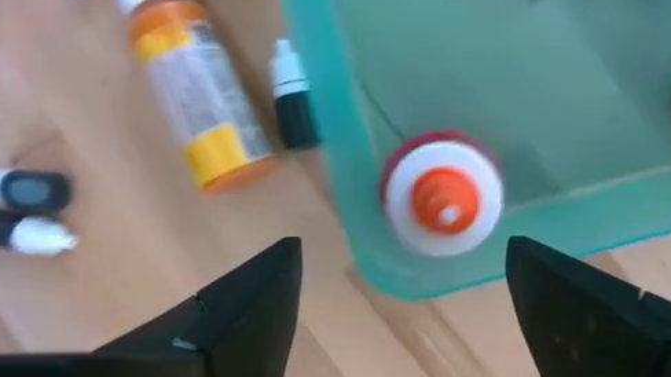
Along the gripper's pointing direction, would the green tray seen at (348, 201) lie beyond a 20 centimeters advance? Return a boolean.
False
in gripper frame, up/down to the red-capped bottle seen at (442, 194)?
Up: 1.9 centimeters.
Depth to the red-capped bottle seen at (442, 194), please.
9.9 centimeters.
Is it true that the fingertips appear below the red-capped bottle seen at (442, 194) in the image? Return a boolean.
True.
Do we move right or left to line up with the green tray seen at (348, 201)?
Left.
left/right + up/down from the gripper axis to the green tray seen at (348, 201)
Left: 2.1 centimeters, down: 2.3 centimeters.
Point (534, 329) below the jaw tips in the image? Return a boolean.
True.
